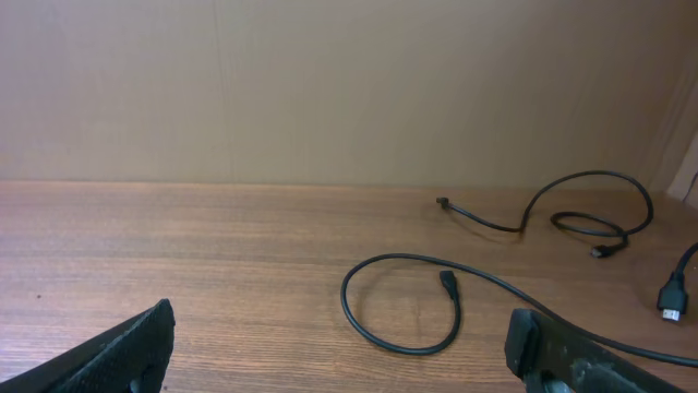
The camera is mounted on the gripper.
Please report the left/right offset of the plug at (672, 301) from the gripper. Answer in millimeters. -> Right 329mm
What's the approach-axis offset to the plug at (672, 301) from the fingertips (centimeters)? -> Around 20.9cm
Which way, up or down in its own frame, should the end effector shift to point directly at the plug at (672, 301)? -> Down
